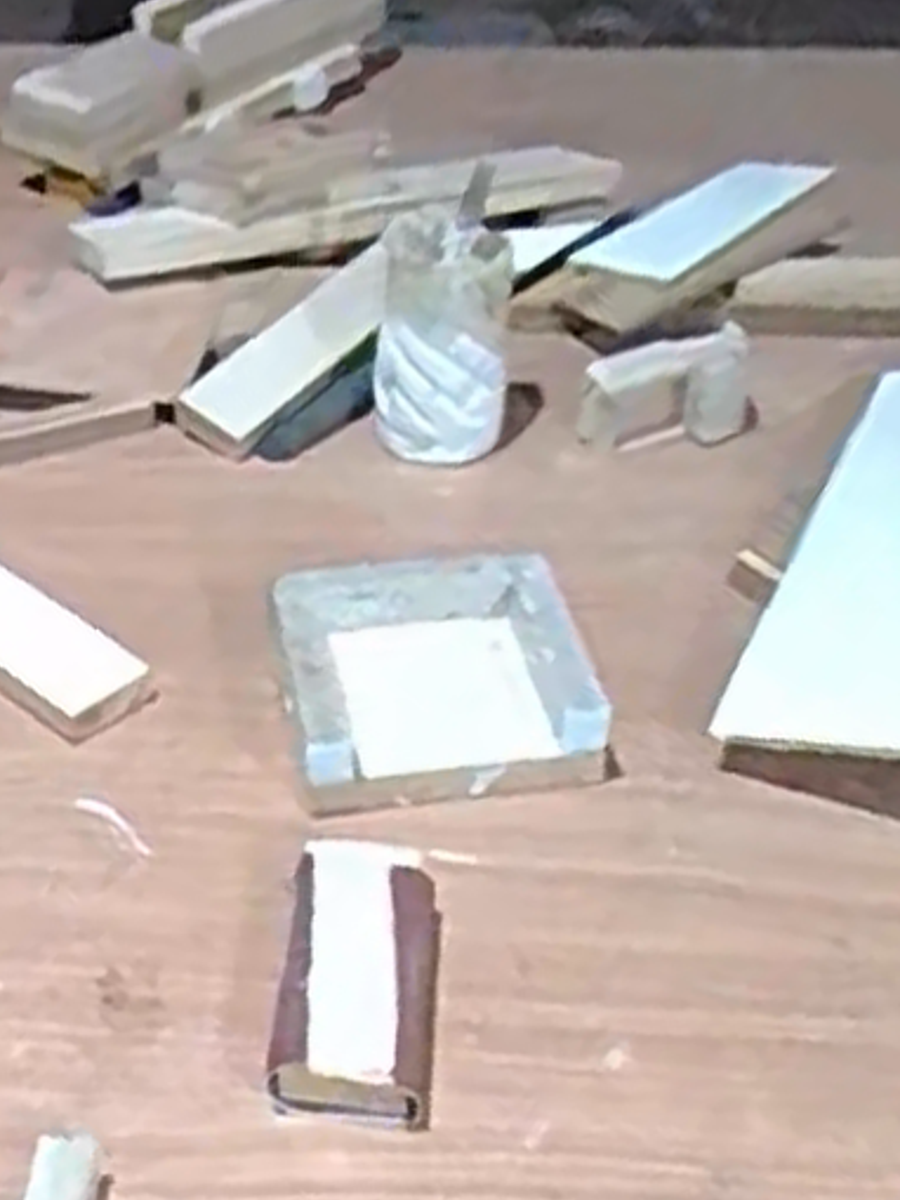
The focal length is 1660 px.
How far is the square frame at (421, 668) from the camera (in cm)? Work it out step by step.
Edge pixels: (287, 697), (591, 659)
True span ≈ 12.8 cm
Span in pixels = √((591 − 287)² + (697 − 659)²) = 306 px
Depth = focal length × true span ÷ span in pixels = 1660 × 12.8 ÷ 306 = 69.4 cm
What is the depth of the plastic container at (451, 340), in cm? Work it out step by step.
Edge pixels: (448, 216), (436, 467)
True span ≈ 12.5 cm
Span in pixels = √((448 − 436)² + (467 − 216)²) = 251 px
Depth = focal length × true span ÷ span in pixels = 1660 × 12.5 ÷ 251 = 82.7 cm
